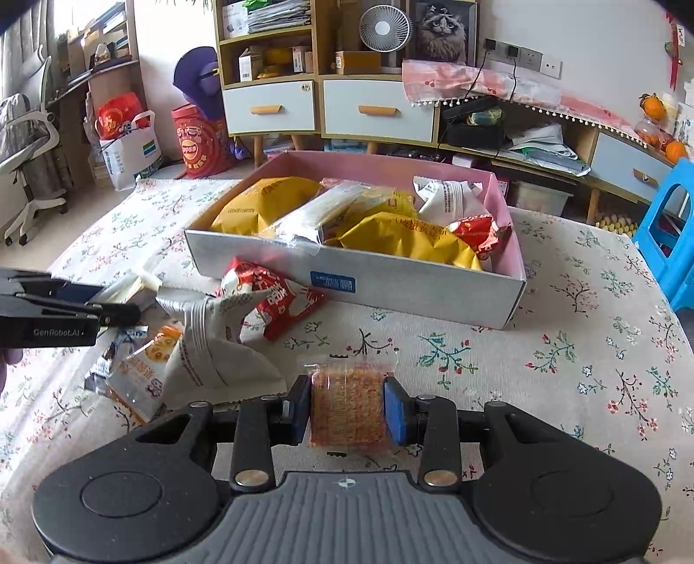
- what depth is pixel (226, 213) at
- 23.8 cm
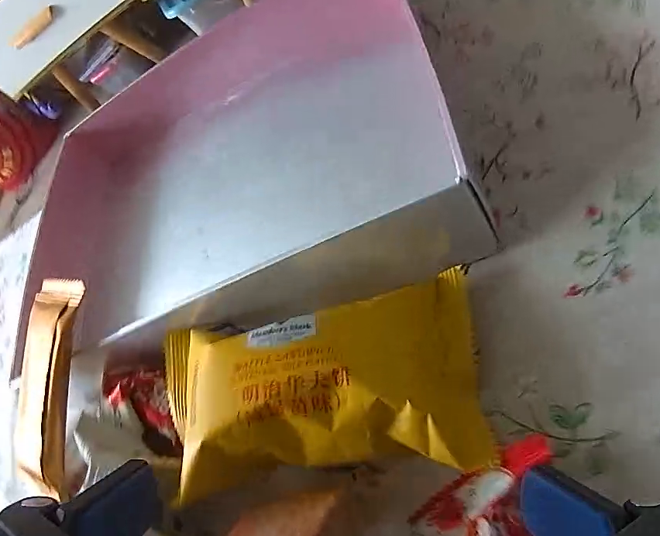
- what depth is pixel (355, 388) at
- 17.3 cm
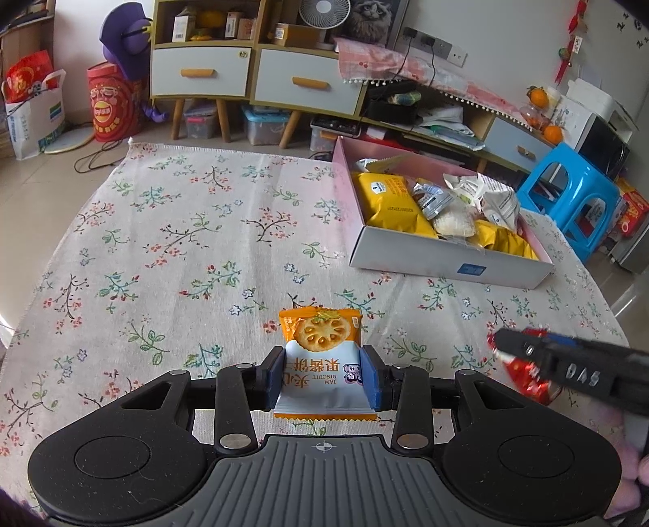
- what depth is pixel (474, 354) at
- 23.1 cm
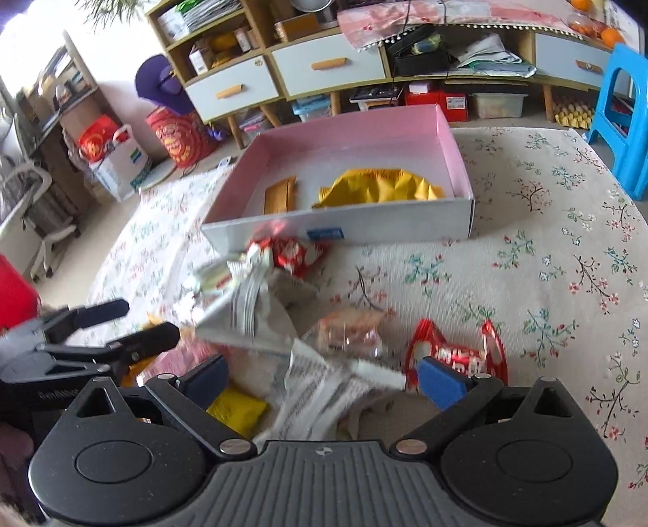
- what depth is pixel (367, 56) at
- 77.9 cm
